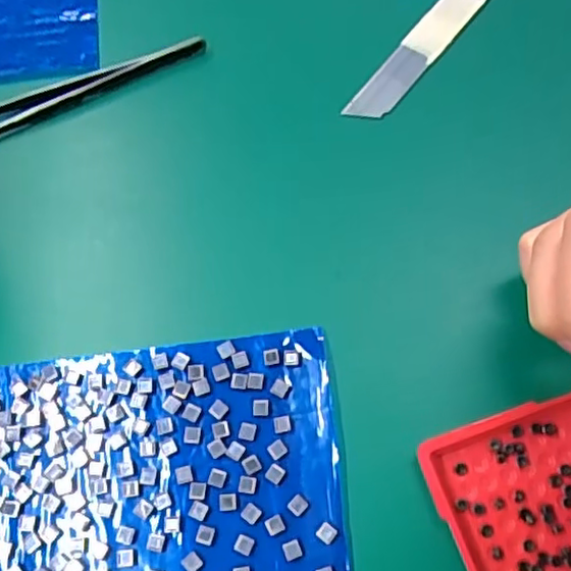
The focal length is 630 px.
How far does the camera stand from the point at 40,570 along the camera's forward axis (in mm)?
234

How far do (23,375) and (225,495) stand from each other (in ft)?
0.326

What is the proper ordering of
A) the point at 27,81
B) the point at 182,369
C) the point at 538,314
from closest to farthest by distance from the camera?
the point at 538,314
the point at 182,369
the point at 27,81

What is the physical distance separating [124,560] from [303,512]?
6.9cm

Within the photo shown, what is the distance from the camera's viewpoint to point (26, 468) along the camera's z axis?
25.0 cm

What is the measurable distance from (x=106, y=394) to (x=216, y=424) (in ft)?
0.156

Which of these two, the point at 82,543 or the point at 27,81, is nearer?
the point at 82,543

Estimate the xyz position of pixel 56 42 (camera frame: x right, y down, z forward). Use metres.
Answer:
(-0.112, -0.117, 0.335)

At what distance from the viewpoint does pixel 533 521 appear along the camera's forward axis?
8.67 inches

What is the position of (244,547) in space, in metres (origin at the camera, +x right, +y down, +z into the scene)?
(-0.015, 0.098, 0.228)

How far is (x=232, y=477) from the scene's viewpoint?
0.240m

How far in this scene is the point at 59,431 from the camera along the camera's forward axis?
0.255 metres

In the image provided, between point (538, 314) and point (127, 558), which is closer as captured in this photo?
point (538, 314)

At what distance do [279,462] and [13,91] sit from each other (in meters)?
0.218

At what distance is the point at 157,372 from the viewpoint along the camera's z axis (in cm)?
26.0

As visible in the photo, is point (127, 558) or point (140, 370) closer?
point (127, 558)

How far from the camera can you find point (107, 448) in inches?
9.82

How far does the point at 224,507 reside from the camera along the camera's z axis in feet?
0.772

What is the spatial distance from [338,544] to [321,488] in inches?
0.84

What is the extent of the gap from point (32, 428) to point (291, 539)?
0.113 m

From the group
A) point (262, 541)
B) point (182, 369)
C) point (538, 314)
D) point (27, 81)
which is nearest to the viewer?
point (538, 314)

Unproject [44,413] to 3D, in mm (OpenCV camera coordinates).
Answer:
(-97, 53, 258)

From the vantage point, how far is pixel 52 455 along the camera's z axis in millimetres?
251
